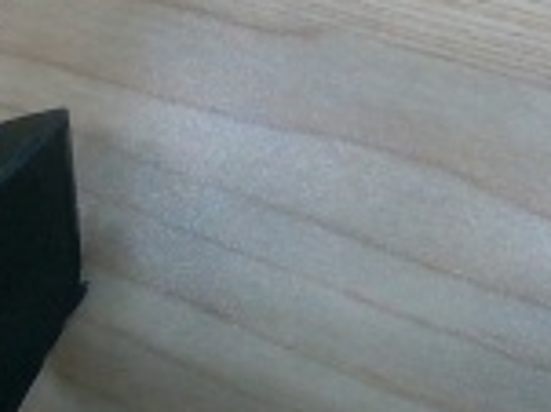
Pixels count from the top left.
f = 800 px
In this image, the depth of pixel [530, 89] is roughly 111 millimetres.
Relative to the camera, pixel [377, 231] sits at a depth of 104 millimetres.
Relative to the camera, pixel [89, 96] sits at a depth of 114 millimetres.
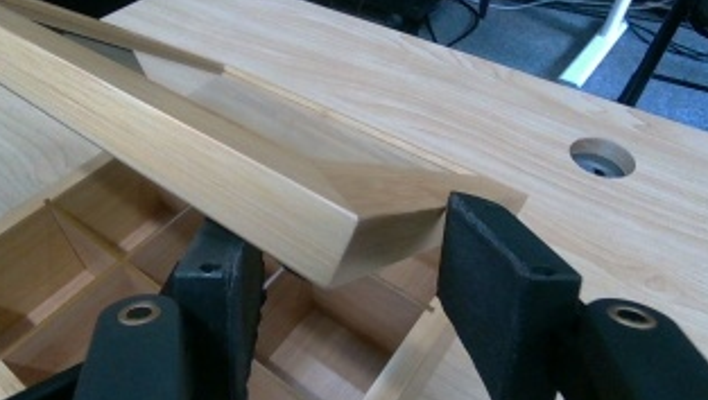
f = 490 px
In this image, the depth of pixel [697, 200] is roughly 394 millimetres.
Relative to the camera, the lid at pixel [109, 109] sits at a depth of 89 millimetres.
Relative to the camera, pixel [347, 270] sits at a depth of 77 millimetres.
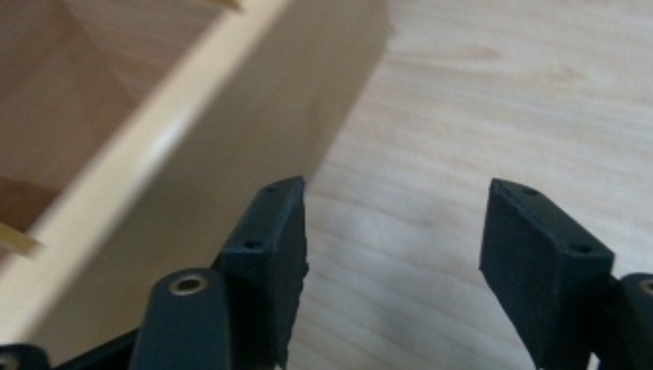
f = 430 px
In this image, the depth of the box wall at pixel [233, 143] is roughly 109 millimetres.
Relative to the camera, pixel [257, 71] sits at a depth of 108 millimetres.
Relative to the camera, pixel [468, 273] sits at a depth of 141 millimetres.
